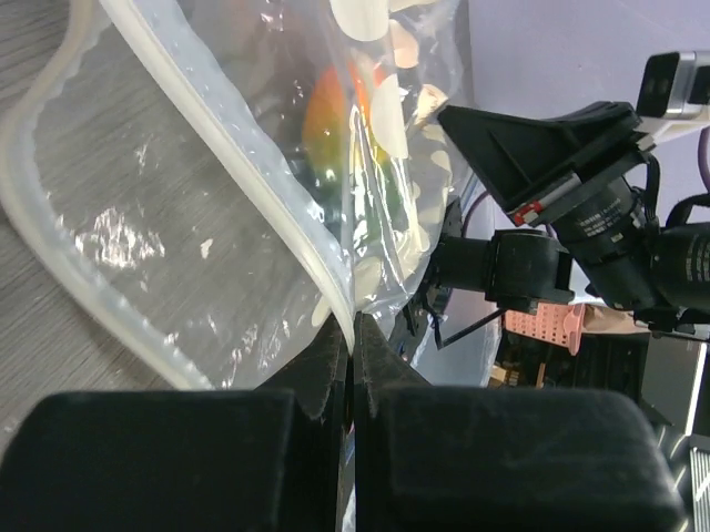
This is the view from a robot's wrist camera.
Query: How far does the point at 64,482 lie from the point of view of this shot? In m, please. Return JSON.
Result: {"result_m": 0.030}
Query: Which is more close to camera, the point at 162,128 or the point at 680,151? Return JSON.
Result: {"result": "point at 162,128"}
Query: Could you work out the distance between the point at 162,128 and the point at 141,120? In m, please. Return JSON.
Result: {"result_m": 0.011}
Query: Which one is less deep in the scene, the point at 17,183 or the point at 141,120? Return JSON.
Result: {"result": "point at 17,183"}
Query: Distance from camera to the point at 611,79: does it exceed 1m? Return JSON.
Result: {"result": false}
